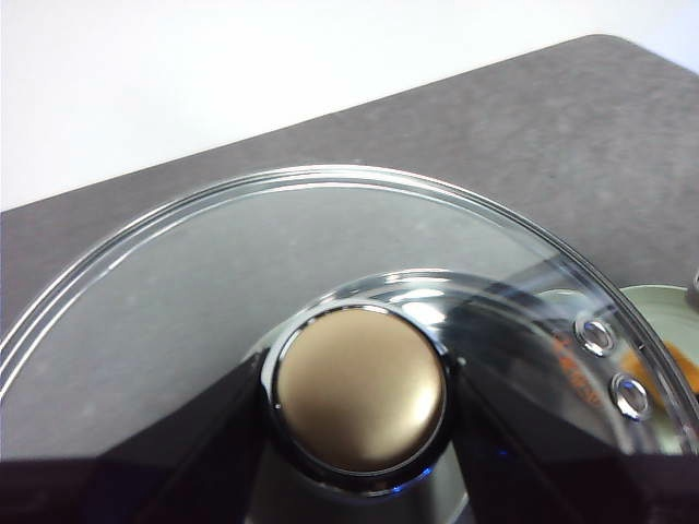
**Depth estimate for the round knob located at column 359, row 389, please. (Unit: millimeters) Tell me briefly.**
Around 104 millimeters.

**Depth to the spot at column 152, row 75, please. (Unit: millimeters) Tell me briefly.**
631 millimeters, roughly.

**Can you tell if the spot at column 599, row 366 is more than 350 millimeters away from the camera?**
no

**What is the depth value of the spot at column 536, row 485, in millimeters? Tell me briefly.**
The camera is 78 millimeters from the spot at column 536, row 485.

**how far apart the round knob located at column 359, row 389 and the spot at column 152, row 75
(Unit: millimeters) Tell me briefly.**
The distance is about 644 millimeters.

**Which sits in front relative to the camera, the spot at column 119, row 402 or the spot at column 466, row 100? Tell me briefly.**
Closer: the spot at column 119, row 402

